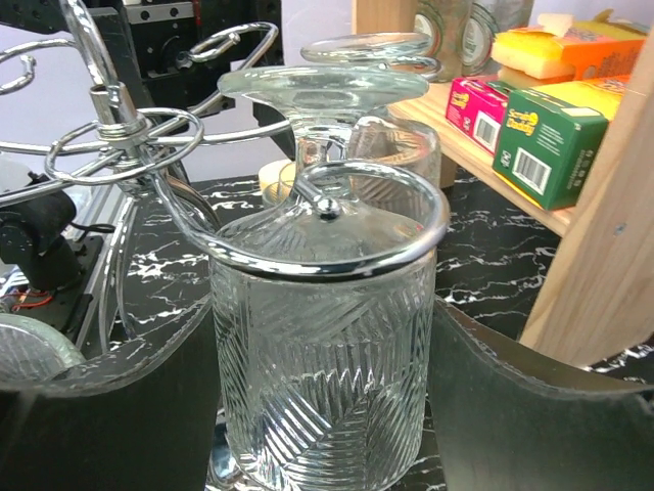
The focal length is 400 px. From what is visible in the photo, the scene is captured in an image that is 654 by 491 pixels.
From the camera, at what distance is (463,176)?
0.76 metres

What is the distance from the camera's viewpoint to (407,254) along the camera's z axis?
10.2cm

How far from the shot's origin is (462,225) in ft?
2.11

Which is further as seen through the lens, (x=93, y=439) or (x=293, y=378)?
(x=293, y=378)

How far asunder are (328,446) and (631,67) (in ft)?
1.33

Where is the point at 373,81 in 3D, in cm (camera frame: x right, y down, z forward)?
(1.0, -4.0, 9.5)

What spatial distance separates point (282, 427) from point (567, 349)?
0.37m

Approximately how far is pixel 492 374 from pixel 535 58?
0.33 meters

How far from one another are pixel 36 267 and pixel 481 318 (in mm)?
563

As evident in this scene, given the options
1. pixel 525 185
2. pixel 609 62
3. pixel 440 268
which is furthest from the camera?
pixel 440 268

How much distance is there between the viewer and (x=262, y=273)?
9.6 centimetres

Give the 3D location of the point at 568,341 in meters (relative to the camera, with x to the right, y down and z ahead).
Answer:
(0.223, 0.086, 0.373)

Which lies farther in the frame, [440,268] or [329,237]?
[440,268]

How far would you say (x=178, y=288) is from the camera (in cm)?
54.9

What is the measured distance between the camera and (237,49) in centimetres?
31.0

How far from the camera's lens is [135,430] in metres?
0.07

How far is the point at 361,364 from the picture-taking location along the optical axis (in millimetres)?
102
